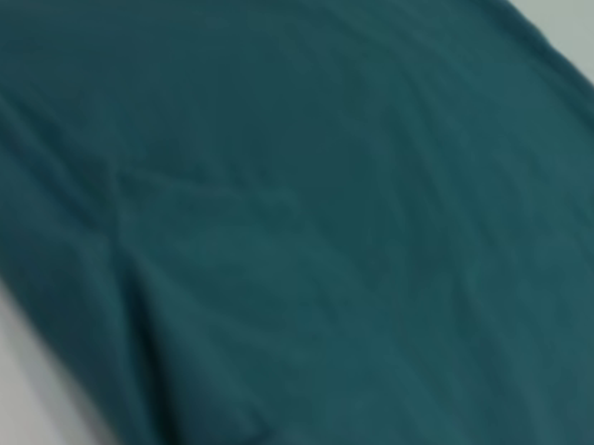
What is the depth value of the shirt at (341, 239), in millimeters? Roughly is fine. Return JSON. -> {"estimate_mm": 361}
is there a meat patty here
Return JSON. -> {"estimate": false}
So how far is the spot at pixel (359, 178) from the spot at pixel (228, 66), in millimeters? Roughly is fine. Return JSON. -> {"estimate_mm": 85}
